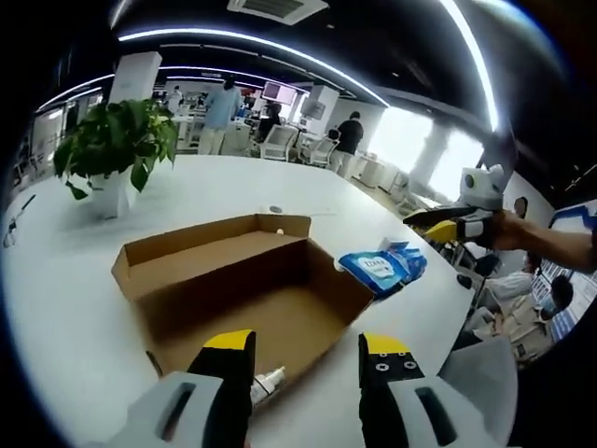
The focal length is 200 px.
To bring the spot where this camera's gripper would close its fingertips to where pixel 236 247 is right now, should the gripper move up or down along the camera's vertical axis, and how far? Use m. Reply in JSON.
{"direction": "up", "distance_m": 0.041}

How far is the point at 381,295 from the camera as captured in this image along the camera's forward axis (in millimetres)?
414

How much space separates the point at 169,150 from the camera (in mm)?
372

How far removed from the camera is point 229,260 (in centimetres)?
24.7

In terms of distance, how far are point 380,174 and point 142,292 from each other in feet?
15.361

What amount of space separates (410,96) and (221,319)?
483.7 centimetres

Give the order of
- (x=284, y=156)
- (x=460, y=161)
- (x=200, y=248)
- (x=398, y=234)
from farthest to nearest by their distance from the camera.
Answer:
(x=460, y=161)
(x=284, y=156)
(x=398, y=234)
(x=200, y=248)

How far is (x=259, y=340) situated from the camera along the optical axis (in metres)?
0.251

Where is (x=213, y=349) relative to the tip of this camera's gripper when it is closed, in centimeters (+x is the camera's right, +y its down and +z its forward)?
(-4.3, 0.2, -4.7)

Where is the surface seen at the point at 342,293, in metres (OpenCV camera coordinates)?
(0.059, 0.085, 0.314)

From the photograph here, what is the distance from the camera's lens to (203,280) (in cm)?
21.4

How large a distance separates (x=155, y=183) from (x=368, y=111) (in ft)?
17.854

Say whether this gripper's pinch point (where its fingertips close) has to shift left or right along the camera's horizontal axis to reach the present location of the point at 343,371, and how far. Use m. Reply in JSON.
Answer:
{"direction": "right", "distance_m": 0.059}

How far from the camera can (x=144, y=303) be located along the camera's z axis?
0.153 metres

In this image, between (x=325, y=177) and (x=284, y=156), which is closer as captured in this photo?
(x=325, y=177)

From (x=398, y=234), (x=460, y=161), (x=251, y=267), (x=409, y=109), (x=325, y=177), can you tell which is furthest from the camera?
(x=409, y=109)

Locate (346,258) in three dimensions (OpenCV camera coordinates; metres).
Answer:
(0.087, 0.036, 0.423)

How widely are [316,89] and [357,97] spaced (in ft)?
3.805

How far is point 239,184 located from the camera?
64.1 cm

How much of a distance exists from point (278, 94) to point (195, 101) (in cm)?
293.1

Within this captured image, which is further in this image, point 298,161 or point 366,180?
point 366,180

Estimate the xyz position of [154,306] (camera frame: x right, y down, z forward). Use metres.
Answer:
(-0.175, 0.074, 0.167)

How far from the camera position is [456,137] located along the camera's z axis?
2824 mm

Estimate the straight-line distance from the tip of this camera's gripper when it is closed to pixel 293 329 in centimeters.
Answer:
18.1

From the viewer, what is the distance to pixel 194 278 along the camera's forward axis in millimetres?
201

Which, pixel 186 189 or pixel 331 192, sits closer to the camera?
pixel 186 189

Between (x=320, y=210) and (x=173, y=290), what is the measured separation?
1.818 feet
